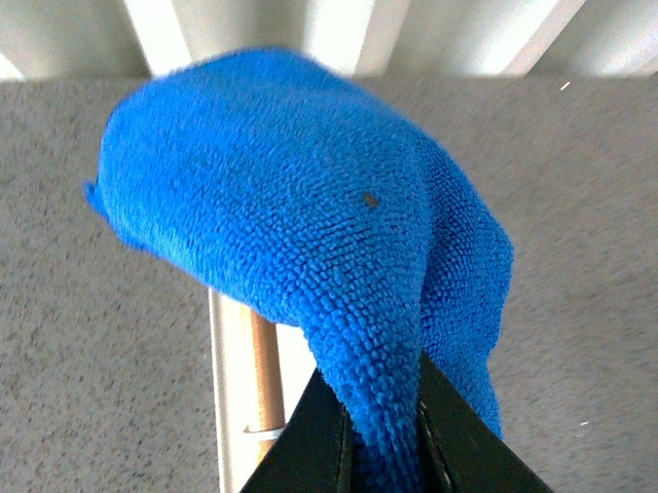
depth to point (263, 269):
8 centimetres
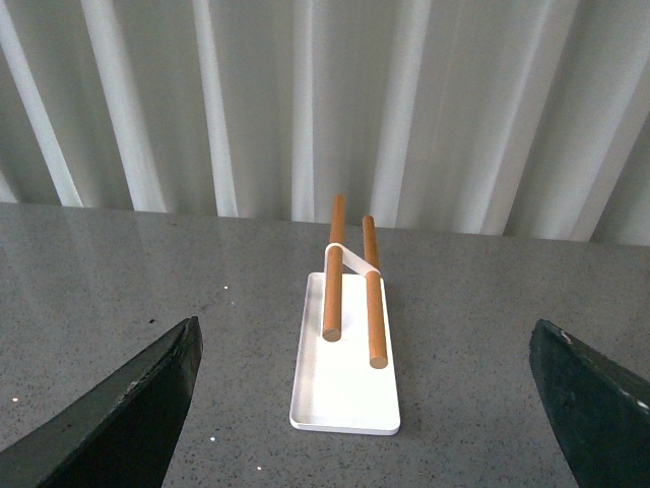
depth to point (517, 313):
55 centimetres
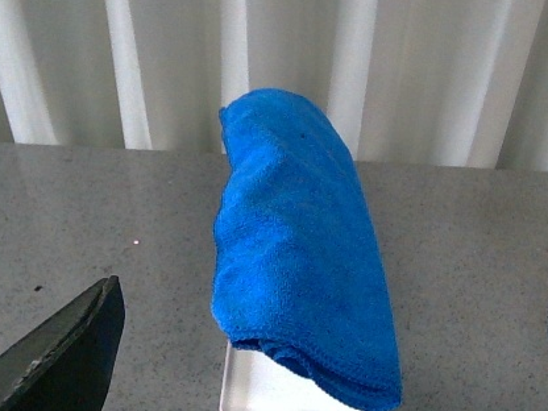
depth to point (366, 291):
34 centimetres
